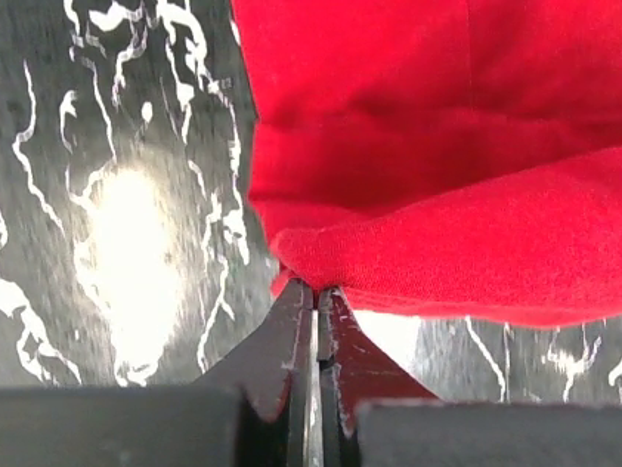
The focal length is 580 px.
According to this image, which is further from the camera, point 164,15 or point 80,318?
point 80,318

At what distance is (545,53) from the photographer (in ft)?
0.933

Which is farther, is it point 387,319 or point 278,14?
point 387,319

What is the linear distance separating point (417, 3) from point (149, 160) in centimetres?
15.3

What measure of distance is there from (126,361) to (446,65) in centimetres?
22.7

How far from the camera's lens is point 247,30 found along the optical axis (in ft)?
0.923

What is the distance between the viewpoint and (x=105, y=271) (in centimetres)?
30.3

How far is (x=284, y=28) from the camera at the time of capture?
276 mm

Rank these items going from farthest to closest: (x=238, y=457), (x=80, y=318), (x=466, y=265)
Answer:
(x=80, y=318), (x=466, y=265), (x=238, y=457)

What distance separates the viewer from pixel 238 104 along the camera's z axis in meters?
0.293

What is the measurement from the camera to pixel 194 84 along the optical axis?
289 mm

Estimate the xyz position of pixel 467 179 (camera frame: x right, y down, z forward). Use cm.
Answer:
(7.7, -2.7, 28.1)

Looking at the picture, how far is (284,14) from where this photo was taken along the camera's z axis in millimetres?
274

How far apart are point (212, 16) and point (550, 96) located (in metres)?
0.176

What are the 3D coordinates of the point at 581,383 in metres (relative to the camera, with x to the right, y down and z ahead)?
(0.161, 0.089, 0.339)

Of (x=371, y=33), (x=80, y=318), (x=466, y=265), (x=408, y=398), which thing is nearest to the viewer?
(x=408, y=398)

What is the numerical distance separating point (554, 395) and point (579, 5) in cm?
21.9

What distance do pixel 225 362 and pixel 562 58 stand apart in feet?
0.863

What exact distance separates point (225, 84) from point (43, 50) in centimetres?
8.9

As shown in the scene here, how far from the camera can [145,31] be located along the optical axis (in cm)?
28.3

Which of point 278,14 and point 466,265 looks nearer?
point 466,265

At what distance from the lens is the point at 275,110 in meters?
0.285

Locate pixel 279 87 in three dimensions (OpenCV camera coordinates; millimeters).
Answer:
(-15, -72, 283)
